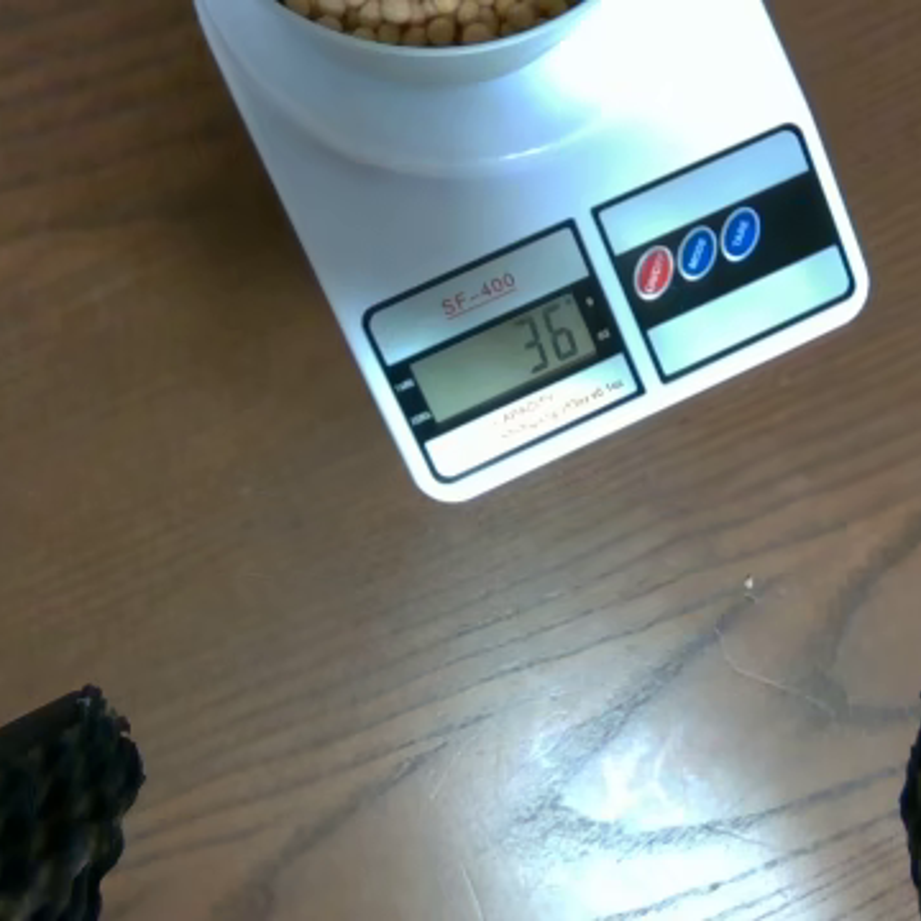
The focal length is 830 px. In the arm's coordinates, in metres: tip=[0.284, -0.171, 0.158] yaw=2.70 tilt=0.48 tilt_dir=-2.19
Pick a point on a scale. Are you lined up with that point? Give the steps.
Scale: pixel (574, 218)
Where the gripper would land: (474, 579)
Offset right in the image: about 0.026 m
Offset up in the image: about 0.106 m
Image right, in the arm's axes = (cos(yaw), sin(yaw)) = (cos(2.70), sin(2.70)) = (-0.904, 0.427)
Image up, in the arm's axes = (-sin(yaw), cos(yaw)) = (-0.427, -0.904)
Move = offset right * image right + offset up * image up = 0.026 * (-0.904, 0.427) + 0.106 * (-0.427, -0.904) = (-0.069, -0.085) m
New position = tip + move = (0.284, -0.171) + (-0.069, -0.085) = (0.215, -0.256) m
Distance to move = sqrt((-0.069)^2 + (-0.085)^2) = 0.109 m
Lined up (within 0.02 m)? 0.109 >= 0.02, so no
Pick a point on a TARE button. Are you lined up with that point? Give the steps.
TARE button: pixel (743, 228)
Where the gripper would land: (474, 579)
Offset right in the image: about 0.077 m
Offset up in the image: about 0.106 m
Image right, in the arm's axes = (cos(yaw), sin(yaw)) = (cos(2.70), sin(2.70)) = (-0.904, 0.427)
Image up, in the arm's axes = (-sin(yaw), cos(yaw)) = (-0.427, -0.904)
Move = offset right * image right + offset up * image up = 0.077 * (-0.904, 0.427) + 0.106 * (-0.427, -0.904) = (-0.115, -0.063) m
New position = tip + move = (0.284, -0.171) + (-0.115, -0.063) = (0.169, -0.234) m
Distance to move = sqrt((-0.115)^2 + (-0.063)^2) = 0.131 m
Lined up (within 0.02 m)? 0.131 >= 0.02, so no
